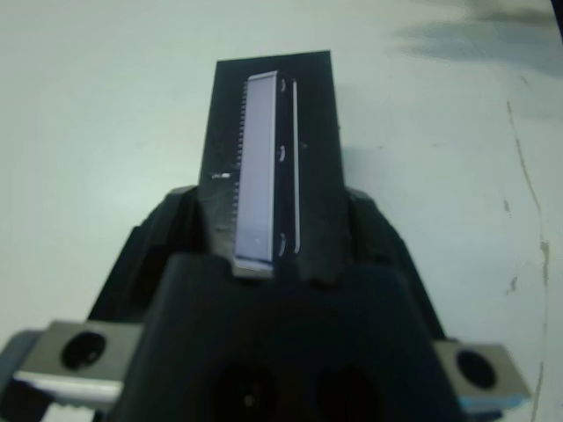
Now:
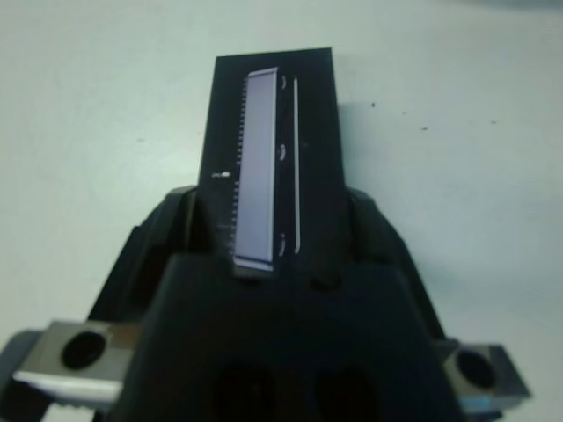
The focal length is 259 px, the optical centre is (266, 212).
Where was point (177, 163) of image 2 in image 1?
[165, 168]
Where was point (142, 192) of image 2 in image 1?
[128, 192]
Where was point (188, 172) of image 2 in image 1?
[175, 176]
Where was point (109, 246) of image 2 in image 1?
[87, 242]
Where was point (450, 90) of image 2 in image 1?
[402, 123]
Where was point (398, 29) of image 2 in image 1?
[360, 75]
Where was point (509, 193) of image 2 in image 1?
[453, 207]
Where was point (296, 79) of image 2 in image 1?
moved
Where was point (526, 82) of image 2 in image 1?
[463, 120]
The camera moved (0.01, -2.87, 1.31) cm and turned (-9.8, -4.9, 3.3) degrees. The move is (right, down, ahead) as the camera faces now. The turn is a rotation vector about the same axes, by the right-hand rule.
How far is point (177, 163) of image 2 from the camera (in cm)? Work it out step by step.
Same point in image 1: (165, 168)
Lens distortion: small
Without the rotation = (165, 168) rotated by (9.8, 4.9, -3.3) degrees = (182, 128)
Disparity in y = 128 - 163 = -35 px
Pixels from centre = 128 - 212 = -84 px
Depth = (focal length * move down - pixels from centre * move ahead) / disparity = (259 * (-2.87) - (-84) * 1.31) / (-35) = (-743.33 - (-110.04)) / (-35) = -633.29 / (-35) = 18.1 cm
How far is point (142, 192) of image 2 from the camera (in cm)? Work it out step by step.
Same point in image 1: (128, 192)
Lens distortion: small
Without the rotation = (128, 192) rotated by (9.8, 4.9, -3.3) degrees = (150, 156)
Disparity in y = 156 - 192 = -36 px
Pixels from centre = 156 - 212 = -56 px
Depth = (focal length * move down - pixels from centre * move ahead) / disparity = (259 * (-2.87) - (-56) * 1.31) / (-36) = (-743.33 - (-73.36)) / (-36) = -669.97 / (-36) = 18.6 cm
